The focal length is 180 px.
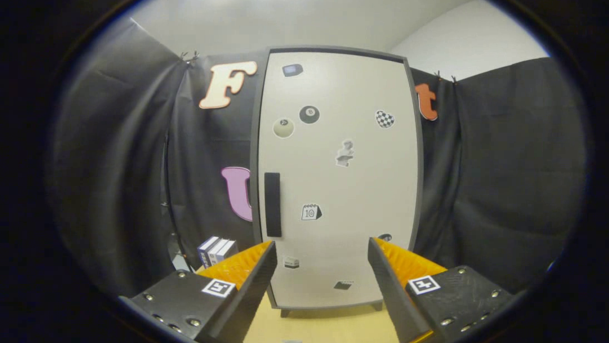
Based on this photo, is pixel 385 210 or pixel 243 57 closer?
pixel 385 210

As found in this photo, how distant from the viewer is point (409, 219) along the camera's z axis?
0.355 meters

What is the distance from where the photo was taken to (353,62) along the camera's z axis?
0.337 metres

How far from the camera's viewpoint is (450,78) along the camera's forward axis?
775mm

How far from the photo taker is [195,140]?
2.758 feet

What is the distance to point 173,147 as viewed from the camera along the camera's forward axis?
809 mm

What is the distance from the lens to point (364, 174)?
35.1 centimetres

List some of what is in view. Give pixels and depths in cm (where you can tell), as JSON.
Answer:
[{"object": "light wooden table", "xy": [320, 331]}, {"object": "black vertical handle", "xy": [272, 204], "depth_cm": 34.0}, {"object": "tall cabinet", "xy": [342, 180], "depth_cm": 35.0}]

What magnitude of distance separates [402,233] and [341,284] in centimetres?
21.1

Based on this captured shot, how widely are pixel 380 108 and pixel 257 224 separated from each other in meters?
0.379

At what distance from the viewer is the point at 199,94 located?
32.79 inches

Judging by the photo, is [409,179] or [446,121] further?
[446,121]

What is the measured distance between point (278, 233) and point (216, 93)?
913 millimetres

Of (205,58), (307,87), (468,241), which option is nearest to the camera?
(307,87)

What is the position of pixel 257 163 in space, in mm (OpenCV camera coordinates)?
(-90, -16, 344)

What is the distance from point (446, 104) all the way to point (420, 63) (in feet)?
1.880

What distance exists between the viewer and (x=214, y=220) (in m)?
0.872

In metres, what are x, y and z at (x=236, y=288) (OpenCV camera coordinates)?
(-0.038, 0.070, 0.072)
